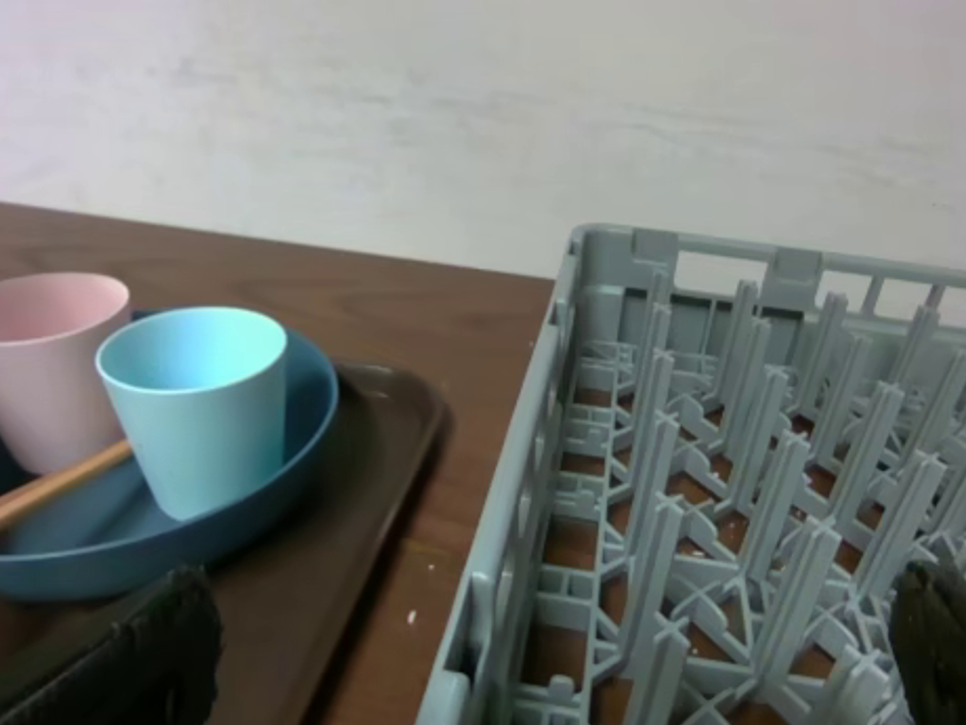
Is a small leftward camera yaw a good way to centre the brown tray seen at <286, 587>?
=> Yes
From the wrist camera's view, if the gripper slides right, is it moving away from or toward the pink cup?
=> Away from
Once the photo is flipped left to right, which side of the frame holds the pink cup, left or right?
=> Right
